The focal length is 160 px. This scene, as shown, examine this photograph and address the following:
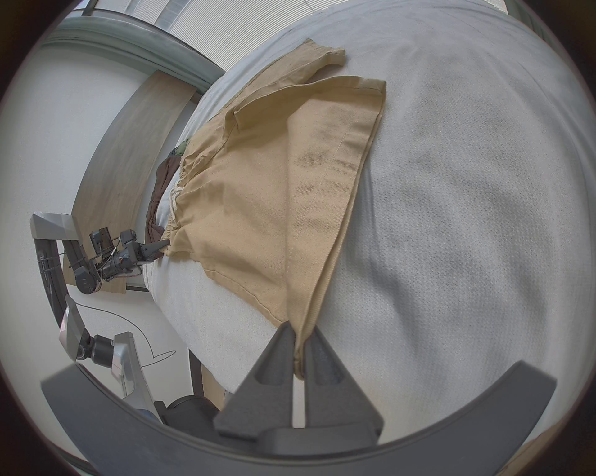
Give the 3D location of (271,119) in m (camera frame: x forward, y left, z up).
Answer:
(0.174, 0.033, 0.152)

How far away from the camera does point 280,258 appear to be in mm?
128

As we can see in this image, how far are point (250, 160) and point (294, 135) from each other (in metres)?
0.093

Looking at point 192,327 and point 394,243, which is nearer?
point 394,243

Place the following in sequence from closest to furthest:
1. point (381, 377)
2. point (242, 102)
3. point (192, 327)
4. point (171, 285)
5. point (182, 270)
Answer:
point (381, 377), point (242, 102), point (192, 327), point (182, 270), point (171, 285)

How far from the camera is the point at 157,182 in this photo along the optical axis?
476mm

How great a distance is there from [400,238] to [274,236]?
0.317 feet

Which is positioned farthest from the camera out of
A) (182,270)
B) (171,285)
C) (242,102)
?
(171,285)

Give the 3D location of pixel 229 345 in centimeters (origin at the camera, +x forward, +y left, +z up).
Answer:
(16.3, 8.2, -12.9)

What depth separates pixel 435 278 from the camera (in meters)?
0.073

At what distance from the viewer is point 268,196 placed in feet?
0.495

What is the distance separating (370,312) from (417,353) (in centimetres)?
4.0

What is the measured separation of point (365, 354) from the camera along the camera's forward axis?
0.087m

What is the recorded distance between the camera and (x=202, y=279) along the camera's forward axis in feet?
0.733

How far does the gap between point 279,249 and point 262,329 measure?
0.081m

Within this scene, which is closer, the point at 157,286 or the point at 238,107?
the point at 238,107

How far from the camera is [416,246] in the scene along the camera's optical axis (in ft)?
0.271

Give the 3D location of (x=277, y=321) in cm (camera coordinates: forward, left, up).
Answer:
(12.0, 1.6, -6.6)

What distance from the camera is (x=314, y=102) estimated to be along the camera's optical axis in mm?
128

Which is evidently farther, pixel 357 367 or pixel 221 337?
pixel 221 337

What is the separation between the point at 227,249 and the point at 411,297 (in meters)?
0.162

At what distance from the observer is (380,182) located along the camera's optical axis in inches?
4.04

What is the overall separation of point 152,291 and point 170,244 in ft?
1.321
